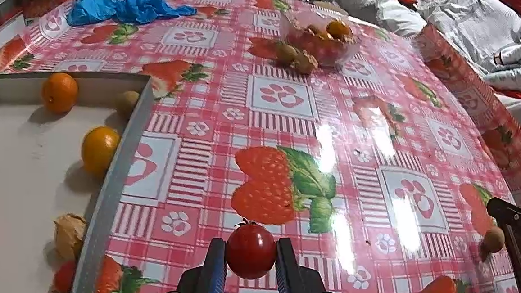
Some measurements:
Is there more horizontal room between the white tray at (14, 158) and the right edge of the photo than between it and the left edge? Yes.
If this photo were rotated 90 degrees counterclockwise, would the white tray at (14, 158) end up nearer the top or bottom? Bottom.
